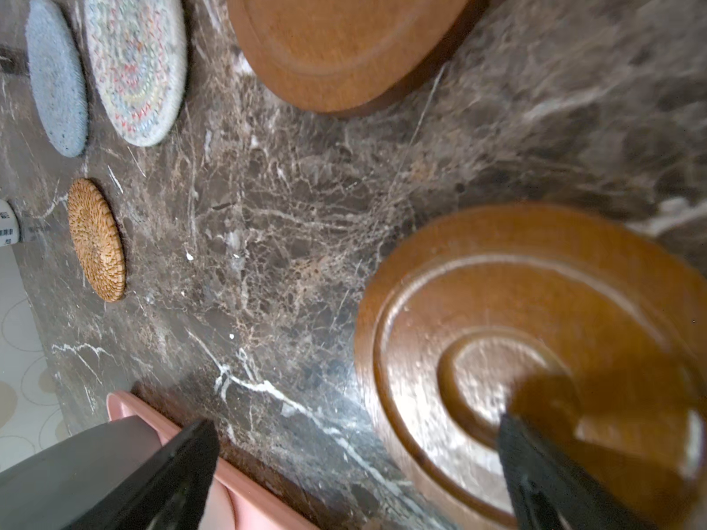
**From the viewpoint of this shot, is the spot at (x=30, y=113) under 20cm away?
A. No
B. Yes**
A

**Is it the spot at (x=134, y=79) or the spot at (x=6, y=353) that's closer to the camera?
A. the spot at (x=6, y=353)
B. the spot at (x=134, y=79)**
B

**How far is the spot at (x=30, y=113) located from the spot at (x=278, y=222)?
A. 66.5cm
B. 36.5cm**
B

**From the spot at (x=40, y=143), how far is the spot at (x=6, y=353)?
A. 96.3cm
B. 47.7cm**
B

**At what distance from the camera does the spot at (x=40, y=143) appear?
A. 31.6cm
B. 58.3cm
C. 9.3cm
D. 17.2cm**
A

